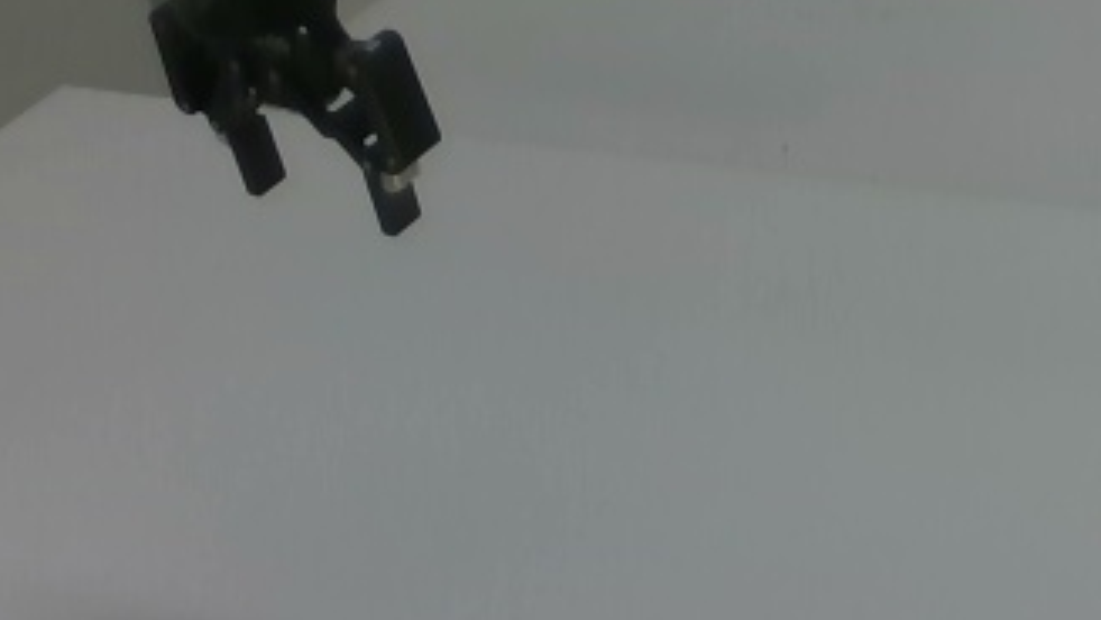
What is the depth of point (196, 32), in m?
0.91
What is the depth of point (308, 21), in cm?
91.0
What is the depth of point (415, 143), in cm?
93.1
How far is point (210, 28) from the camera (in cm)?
90.3
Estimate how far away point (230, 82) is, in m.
0.96
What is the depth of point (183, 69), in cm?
98.2
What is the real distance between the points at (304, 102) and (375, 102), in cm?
4.3
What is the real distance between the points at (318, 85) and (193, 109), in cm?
10.2
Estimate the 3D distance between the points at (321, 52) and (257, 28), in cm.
3.1
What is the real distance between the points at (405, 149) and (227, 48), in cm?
10.3
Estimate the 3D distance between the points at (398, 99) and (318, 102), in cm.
4.1
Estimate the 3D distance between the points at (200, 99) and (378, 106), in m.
0.14
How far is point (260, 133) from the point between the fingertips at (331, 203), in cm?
5.2
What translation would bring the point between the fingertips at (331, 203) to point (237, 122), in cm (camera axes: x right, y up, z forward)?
-4.6, 3.9, -0.3
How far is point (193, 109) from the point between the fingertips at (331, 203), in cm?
8.1
